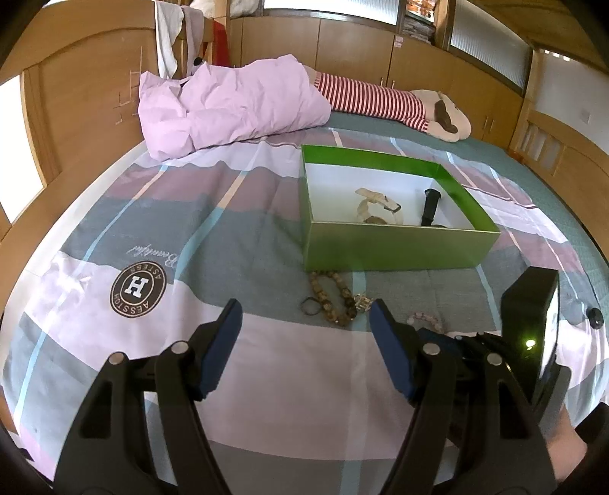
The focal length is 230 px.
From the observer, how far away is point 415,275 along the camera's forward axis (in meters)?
0.273

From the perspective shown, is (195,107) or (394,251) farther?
(195,107)

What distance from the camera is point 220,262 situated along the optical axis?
0.262m

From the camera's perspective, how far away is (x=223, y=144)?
49.7 centimetres

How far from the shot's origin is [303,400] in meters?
0.164

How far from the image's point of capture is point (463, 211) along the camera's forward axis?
1.081 feet

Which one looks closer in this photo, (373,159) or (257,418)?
(257,418)

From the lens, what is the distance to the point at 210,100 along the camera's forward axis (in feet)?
1.578

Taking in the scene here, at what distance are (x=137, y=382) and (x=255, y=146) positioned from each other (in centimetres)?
53.4

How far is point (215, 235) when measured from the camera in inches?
11.51

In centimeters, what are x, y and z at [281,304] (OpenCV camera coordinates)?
(-2.3, 6.3, 23.4)

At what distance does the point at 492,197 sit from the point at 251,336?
66.8 centimetres

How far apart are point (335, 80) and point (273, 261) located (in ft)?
3.058

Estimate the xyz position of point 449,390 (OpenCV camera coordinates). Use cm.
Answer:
(4.4, 4.5, 5.0)

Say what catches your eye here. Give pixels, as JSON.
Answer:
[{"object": "brown bead bracelet", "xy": [331, 300]}]

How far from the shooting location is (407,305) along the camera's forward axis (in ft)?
0.793

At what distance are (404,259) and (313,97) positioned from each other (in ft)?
1.833

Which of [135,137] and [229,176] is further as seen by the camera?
[135,137]
